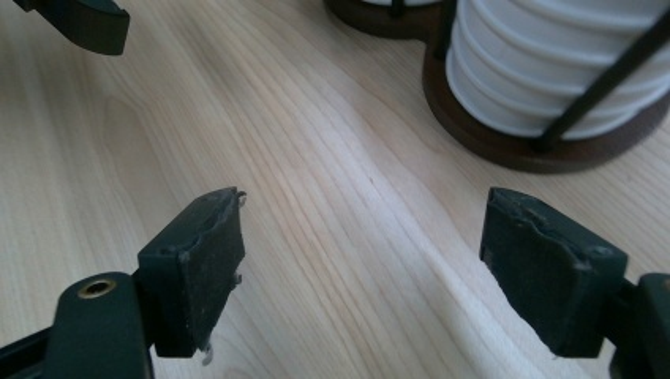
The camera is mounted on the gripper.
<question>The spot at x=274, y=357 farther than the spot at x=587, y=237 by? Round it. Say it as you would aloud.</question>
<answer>Seven centimetres</answer>
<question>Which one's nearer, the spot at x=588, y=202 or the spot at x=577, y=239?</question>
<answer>The spot at x=577, y=239</answer>
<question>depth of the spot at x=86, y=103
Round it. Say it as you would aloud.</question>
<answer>Twenty-one centimetres</answer>
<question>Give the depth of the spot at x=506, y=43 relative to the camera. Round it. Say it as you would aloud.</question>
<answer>Twelve centimetres</answer>
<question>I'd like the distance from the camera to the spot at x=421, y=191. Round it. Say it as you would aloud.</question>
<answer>Sixteen centimetres</answer>
